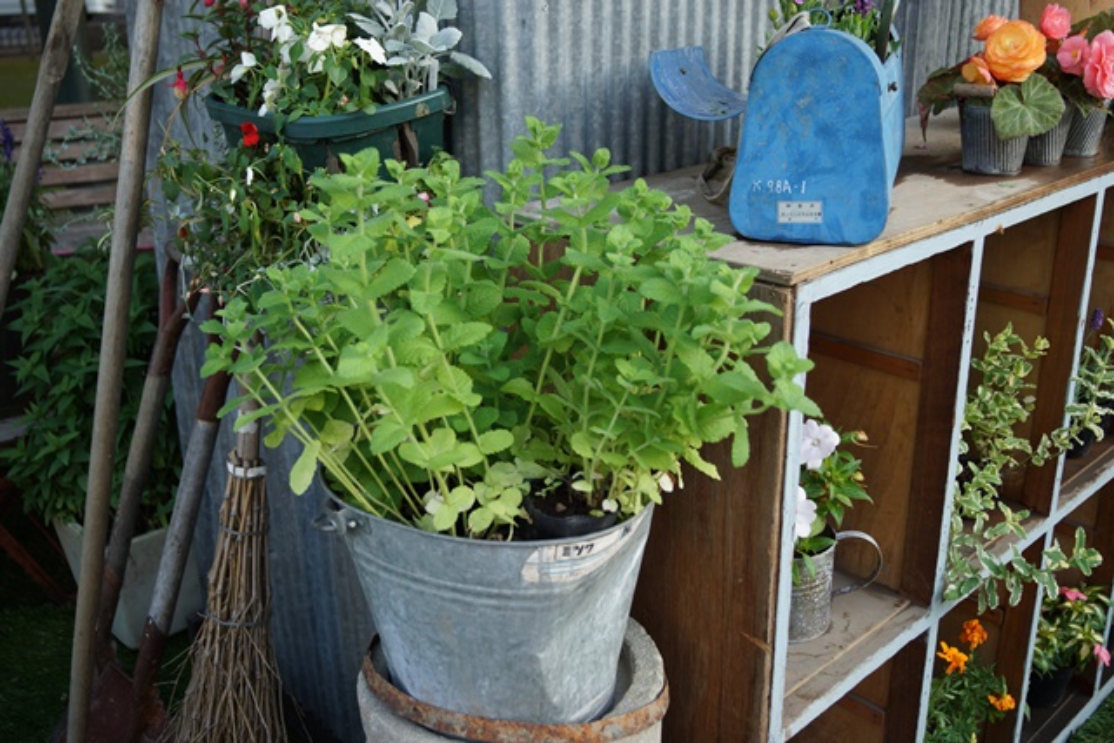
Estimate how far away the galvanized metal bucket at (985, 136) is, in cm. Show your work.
Edge pixels: (980, 100), (981, 175)
True span ≈ 13.1 cm
Span in pixels = √((981 - 980)² + (175 - 100)²) = 75 px
Focal length ≈ 1160 px
Distance = focal length · true span / span in pixels = 1160 · 13.1 / 75 = 202.6 cm
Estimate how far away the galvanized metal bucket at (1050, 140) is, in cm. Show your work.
Edge pixels: (1068, 105), (1050, 167)
True span ≈ 11.5 cm
Span in pixels = √((1068 - 1050)² + (167 - 105)²) = 65 px
Distance = focal length · true span / span in pixels = 1160 · 11.5 / 65 = 205.2 cm
